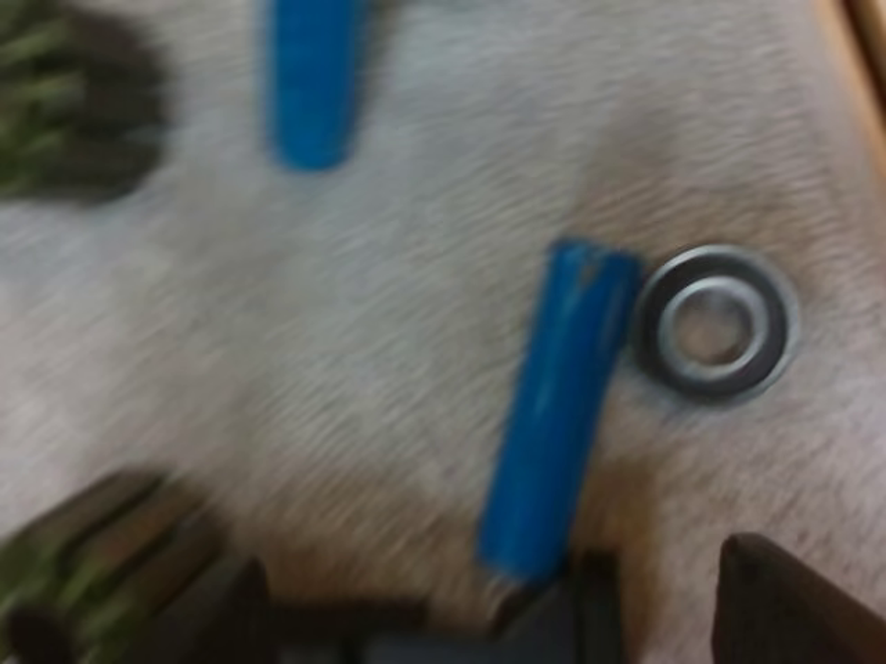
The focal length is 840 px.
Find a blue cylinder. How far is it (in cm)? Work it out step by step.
Pixel: (583, 317)
Endpoints: (515, 576), (601, 246)
Size in the image = √((601 - 515)² + (576 - 246)²) = 341 px
Physical size ≈ 6.8 cm
Depth = focal length · physical size / size in the image = 840 · 6.8 / 341 = 16.8 cm
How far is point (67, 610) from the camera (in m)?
0.151
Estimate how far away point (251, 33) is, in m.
0.169
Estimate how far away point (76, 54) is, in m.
0.145
